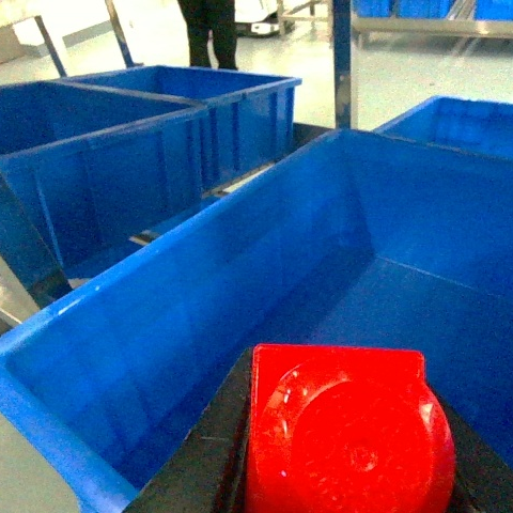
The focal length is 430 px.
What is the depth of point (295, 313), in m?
0.484
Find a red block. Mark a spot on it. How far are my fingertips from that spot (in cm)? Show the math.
Where the fingertips would meet: pixel (318, 365), depth ≈ 10.1 cm
Red block: pixel (350, 431), depth ≈ 6.4 cm
Forward = object depth - fingertip depth = 6.4 - 10.1 = -3.7 cm
Right of the fingertips ≈ 0.1 cm
Down from the fingertips ≈ 0.2 cm
Straight-line distance = sqrt(forward^2 + right^2 + down^2) = sqrt((-3.7)^2 + 0.1^2 + 0.2^2) = 3.7 cm
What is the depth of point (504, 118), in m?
0.771
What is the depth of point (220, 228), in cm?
36.1
